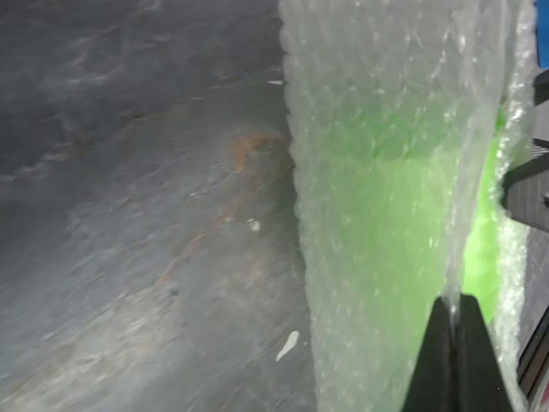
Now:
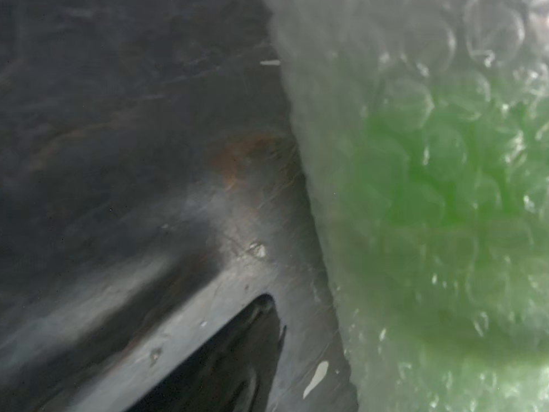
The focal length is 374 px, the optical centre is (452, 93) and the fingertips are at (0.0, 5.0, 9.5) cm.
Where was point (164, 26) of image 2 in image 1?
[209, 51]
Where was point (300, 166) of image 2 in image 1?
[289, 162]
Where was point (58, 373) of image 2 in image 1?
[108, 295]
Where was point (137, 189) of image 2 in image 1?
[177, 163]
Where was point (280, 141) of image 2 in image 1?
[277, 140]
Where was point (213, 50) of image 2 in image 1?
[238, 70]
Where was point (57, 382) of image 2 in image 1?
[106, 302]
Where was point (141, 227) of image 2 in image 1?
[176, 192]
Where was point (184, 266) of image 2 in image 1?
[201, 227]
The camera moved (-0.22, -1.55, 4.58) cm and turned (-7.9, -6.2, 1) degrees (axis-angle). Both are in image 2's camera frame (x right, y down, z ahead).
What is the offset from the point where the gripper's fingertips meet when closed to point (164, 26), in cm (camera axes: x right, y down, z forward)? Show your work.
Match in image 1: (209, 51)
Lens distortion: small
Corrected for the turn = (209, 51) rotated by (7.9, 6.2, -1) degrees = (257, 6)
Parallax in x = 257 - 164 = 93 px
Pixels from centre = 257 - 452 = -195 px
Depth = (focal length × move right - pixels from centre × move ahead) / parallax = (374 × (-0.22) - (-195) × 4.58) / 93 = (-82.28 - (-893.1)) / 93 = 810.82 / 93 = 8.7 cm
Right of the camera = (x - centre x) × depth / focal length = (164 - 452) × 8.7 / 374 = -6.7 cm
Down from the camera = (y - centre y) × depth / focal length = (26 - 93) × 8.7 / 374 = -1.6 cm
Offset = (right, down, depth) - fingertips = (-6.7, -1.6, 8.7) - (0.0, 5.0, 9.5) = (-6.7, -6.6, -0.8) cm
Between the fingers? no
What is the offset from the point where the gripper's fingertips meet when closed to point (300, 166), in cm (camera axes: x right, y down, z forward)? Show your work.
Match in image 1: (289, 162)
Lens distortion: small
Corrected for the turn = (289, 162) rotated by (7.9, 6.2, -1) degrees = (338, 110)
Parallax in y = 110 - 166 = -56 px
Pixels from centre = 110 - 93 = 17 px
Depth = (focal length × move down - pixels from centre × move ahead) / parallax = (374 × (-1.55) - 17 × 4.58) / (-56) = (-579.7 - 77.86) / (-56) = -657.56 / (-56) = 11.7 cm
Right of the camera = (x - centre x) × depth / focal length = (300 - 452) × 11.7 / 374 = -4.8 cm
Down from the camera = (y - centre y) × depth / focal length = (166 - 93) × 11.7 / 374 = 2.3 cm
Offset = (right, down, depth) - fingertips = (-4.8, 2.3, 11.7) - (0.0, 5.0, 9.5) = (-4.8, -2.7, 2.2) cm
Between the fingers? no
